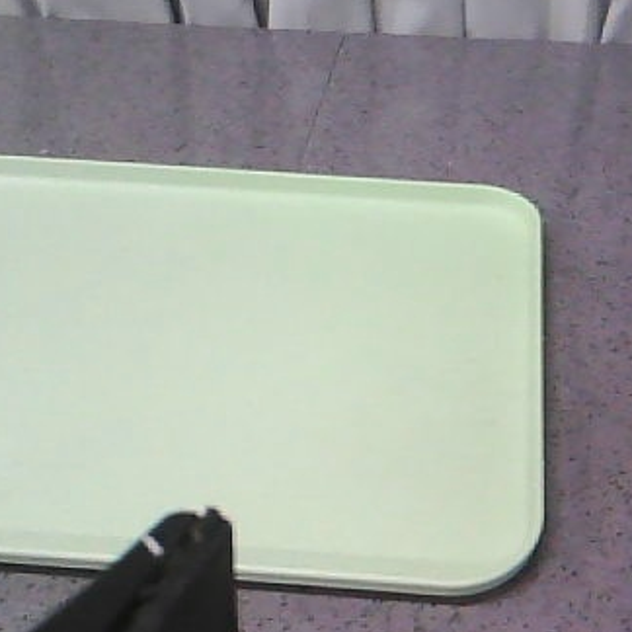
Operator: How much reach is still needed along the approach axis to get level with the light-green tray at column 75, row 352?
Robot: About 30.0 centimeters along the axis.
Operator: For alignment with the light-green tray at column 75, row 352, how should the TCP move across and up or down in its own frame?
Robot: It's 16.9 centimeters to the left and 9.8 centimeters down.
